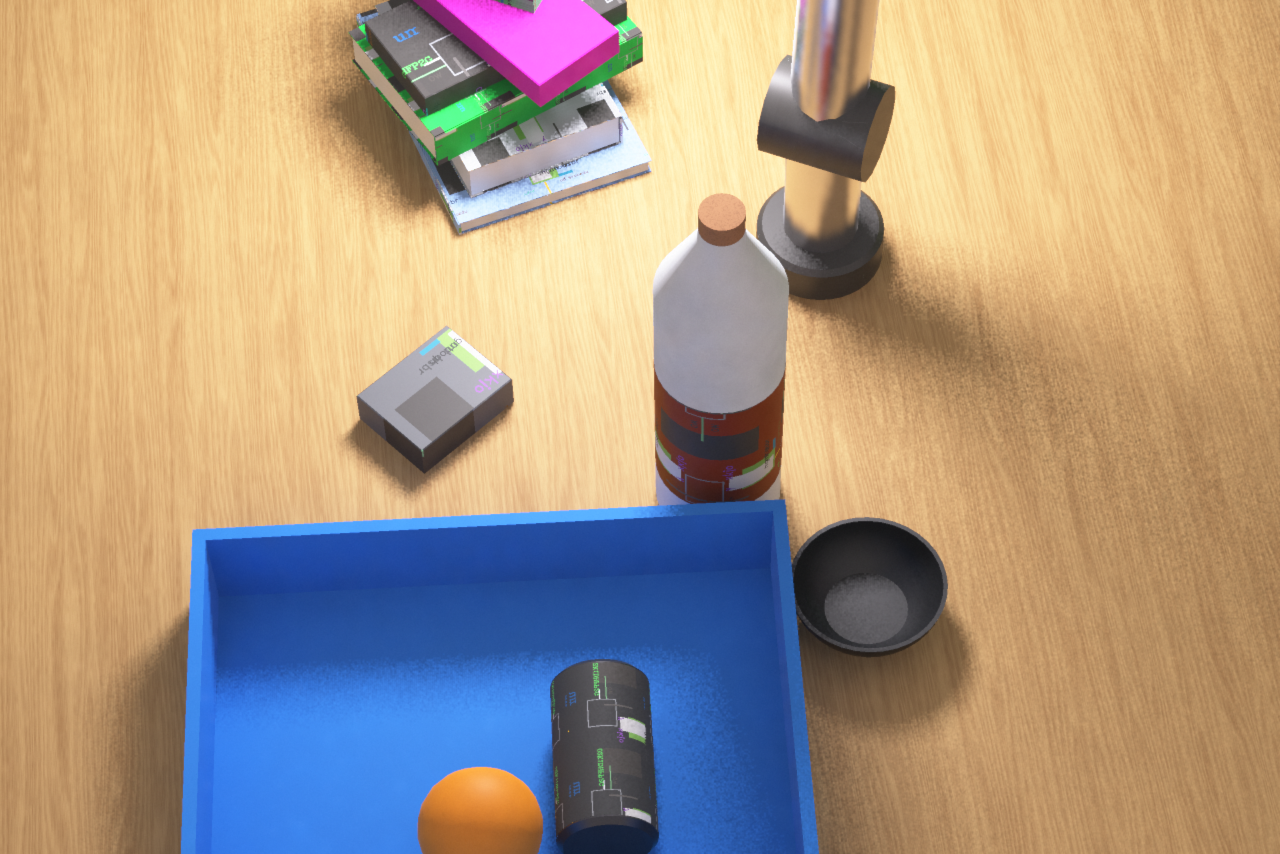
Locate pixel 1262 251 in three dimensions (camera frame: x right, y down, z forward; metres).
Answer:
(0.463, -0.130, 2.308)

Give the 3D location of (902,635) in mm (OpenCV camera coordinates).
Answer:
(179, 142, 2114)

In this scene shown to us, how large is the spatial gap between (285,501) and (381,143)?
333 millimetres

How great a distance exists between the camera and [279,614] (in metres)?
2.135

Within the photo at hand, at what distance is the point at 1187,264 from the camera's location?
2302mm

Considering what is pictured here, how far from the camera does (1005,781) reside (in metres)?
2.057

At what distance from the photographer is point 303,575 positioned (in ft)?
6.980

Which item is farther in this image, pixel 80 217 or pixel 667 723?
pixel 80 217

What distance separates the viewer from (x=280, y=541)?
82.32 inches

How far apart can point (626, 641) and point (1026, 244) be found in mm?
455

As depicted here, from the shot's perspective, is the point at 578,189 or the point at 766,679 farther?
the point at 578,189

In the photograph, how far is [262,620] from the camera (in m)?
2.132

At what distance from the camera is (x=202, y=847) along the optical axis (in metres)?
1.988

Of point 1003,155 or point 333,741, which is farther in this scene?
point 1003,155

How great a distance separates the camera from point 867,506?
2.183 meters

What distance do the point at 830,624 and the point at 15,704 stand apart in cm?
55.6

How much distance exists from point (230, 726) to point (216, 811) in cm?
6.4
